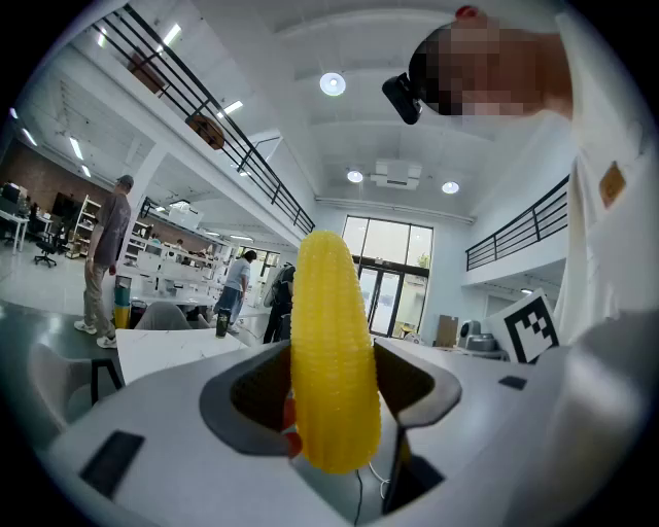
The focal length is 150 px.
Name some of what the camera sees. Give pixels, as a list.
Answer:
- corn cob (330, 349)

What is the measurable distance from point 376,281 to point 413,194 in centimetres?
350.6

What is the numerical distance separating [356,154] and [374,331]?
233.28 inches

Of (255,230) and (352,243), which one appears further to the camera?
(352,243)

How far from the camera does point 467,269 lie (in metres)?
4.306

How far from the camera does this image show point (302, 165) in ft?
14.528

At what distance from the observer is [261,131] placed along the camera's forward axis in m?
3.825

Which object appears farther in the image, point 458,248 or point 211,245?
point 458,248

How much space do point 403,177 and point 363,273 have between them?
338.6 cm

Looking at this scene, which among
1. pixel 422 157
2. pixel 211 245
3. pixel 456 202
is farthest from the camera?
pixel 456 202

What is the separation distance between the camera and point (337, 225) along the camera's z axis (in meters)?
5.878

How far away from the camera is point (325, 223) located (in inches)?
235.17

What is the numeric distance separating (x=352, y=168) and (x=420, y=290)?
4.910 meters

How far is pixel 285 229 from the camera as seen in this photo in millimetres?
4178

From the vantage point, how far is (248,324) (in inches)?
130.52

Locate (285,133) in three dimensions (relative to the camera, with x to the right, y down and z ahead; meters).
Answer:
(-1.155, -3.546, 3.360)

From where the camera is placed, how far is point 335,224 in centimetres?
590.3

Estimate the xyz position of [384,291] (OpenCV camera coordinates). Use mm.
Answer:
(1954, 938, 5251)
